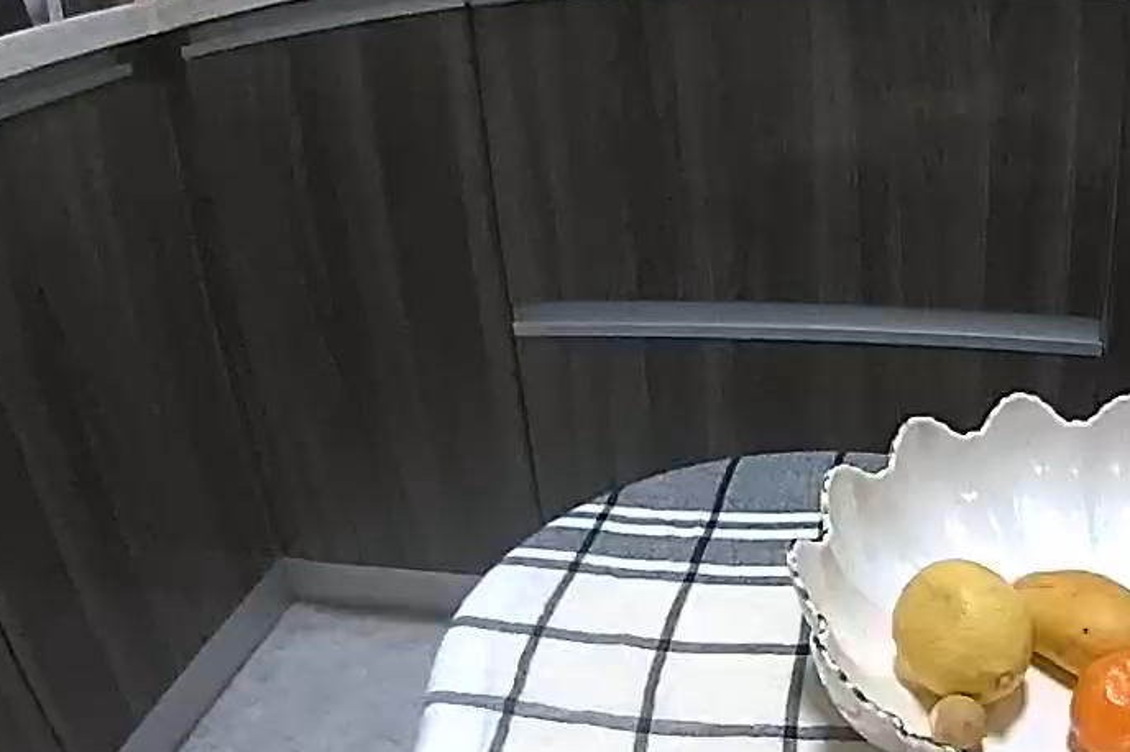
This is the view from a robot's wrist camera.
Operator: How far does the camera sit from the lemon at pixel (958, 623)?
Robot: I'd say 384 mm.
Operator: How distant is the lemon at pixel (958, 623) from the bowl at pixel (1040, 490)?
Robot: I get 147 mm.
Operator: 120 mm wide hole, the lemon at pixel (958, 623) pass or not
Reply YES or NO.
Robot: YES
